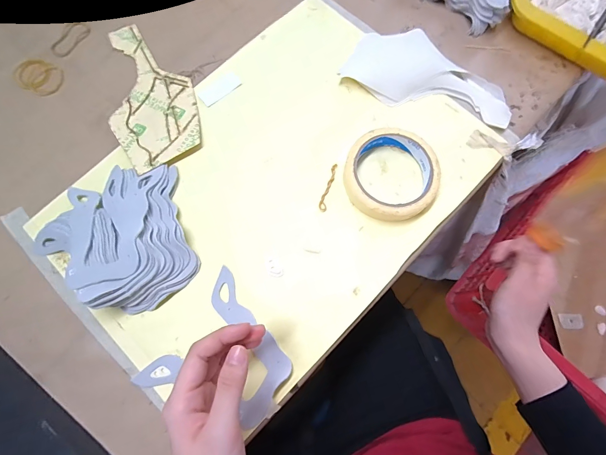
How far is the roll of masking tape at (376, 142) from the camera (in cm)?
33.8
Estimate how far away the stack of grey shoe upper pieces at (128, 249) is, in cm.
31.2
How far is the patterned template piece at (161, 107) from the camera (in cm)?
37.5
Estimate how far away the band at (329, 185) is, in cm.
34.5
